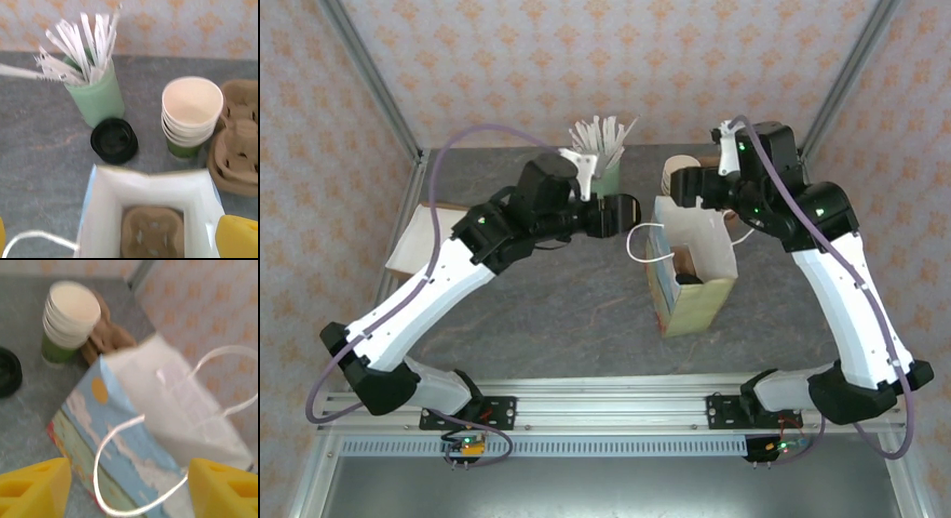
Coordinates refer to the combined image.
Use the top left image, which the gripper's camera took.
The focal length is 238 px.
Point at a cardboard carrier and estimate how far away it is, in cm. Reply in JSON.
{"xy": [150, 240], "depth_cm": 42.0}
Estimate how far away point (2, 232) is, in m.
0.093
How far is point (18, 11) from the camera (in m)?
0.637
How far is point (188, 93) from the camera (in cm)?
36.1
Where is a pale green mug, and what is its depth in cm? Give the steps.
Location: (97, 99)
Endpoints: (78, 108), (119, 87)
Span in the image = sqrt((119 - 78)^2 + (108 - 87)^2) = 46 px
True span: about 9.7 cm
Depth = focal length * true span / span in the image = 238 * 9.7 / 46 = 50.2 cm
